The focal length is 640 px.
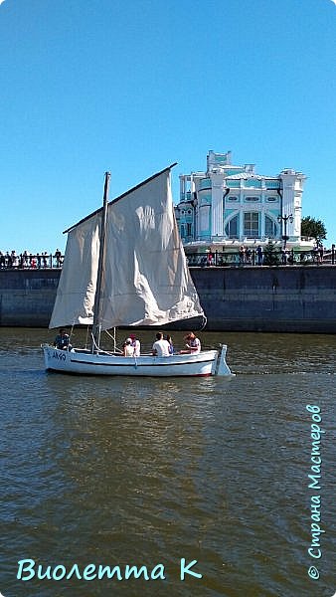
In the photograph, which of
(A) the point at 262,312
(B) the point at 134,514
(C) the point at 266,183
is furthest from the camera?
(C) the point at 266,183

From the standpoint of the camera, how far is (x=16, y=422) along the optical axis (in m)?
16.0

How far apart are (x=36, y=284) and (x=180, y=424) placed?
120ft

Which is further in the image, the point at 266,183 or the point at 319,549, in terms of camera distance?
the point at 266,183

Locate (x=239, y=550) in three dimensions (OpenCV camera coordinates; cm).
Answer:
(99, 350, 882)

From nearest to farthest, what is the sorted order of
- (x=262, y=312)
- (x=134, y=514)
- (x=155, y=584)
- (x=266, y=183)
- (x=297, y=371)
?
(x=155, y=584) < (x=134, y=514) < (x=297, y=371) < (x=262, y=312) < (x=266, y=183)

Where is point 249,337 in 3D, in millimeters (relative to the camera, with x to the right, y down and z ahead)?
(5126, 2485, 40188)

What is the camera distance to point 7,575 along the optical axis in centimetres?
819

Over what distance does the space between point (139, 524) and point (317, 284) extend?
36.2 metres

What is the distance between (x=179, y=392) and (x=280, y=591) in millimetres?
13565

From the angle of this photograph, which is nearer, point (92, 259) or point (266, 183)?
point (92, 259)

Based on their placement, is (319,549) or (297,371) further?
(297,371)

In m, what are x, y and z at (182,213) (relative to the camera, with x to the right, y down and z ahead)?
(1.74, -10.25, 76.62)

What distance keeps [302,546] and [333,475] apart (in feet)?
10.4

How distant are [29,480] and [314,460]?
563 cm

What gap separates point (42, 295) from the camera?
166ft

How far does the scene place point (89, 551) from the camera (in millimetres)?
8805

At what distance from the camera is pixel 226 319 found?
45.7 meters

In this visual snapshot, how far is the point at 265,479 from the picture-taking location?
11.7 metres

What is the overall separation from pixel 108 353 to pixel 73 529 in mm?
16115

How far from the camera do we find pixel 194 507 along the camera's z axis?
10.3 m

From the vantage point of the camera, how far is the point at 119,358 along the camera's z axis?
24406 mm

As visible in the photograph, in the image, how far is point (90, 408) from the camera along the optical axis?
1823cm
